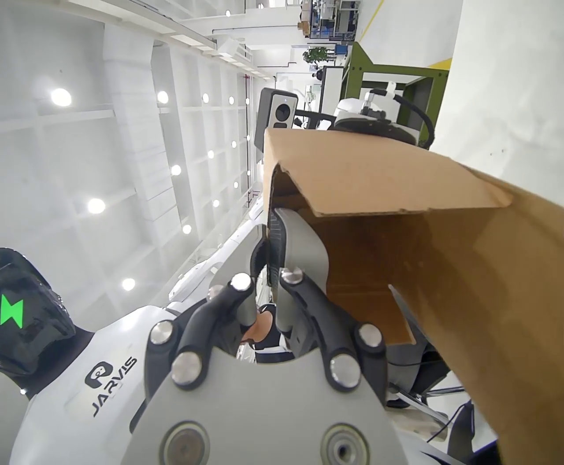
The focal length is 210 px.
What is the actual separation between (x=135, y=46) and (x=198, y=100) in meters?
1.493

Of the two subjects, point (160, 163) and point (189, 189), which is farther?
point (189, 189)

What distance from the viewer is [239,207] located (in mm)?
6680

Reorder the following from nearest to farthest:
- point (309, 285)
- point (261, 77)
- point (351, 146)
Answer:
point (309, 285), point (351, 146), point (261, 77)

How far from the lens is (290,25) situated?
12.856 ft

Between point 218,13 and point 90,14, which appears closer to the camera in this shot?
point 90,14

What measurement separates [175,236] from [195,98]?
10.212ft

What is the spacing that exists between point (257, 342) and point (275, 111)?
84.1 centimetres

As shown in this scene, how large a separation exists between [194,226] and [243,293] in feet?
17.848

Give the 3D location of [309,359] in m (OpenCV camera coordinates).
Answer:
(0.010, 0.042, 0.061)

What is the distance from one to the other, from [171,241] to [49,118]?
2835mm

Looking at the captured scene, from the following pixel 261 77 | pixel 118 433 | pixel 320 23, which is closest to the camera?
pixel 118 433

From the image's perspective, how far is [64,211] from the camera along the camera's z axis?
3.006 meters

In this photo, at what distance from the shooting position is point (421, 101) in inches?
32.31

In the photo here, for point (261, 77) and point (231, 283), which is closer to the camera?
point (231, 283)

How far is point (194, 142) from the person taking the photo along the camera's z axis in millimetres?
4790

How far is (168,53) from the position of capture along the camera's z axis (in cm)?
387.4

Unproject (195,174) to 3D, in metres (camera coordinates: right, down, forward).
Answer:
(-1.887, -1.087, 4.922)

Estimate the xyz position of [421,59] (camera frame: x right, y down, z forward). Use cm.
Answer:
(110.7, -121.4, 146.8)

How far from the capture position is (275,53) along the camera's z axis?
522.5cm

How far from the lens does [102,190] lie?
11.324 ft

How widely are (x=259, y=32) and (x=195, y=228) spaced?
4490mm

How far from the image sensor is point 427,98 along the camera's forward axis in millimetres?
752
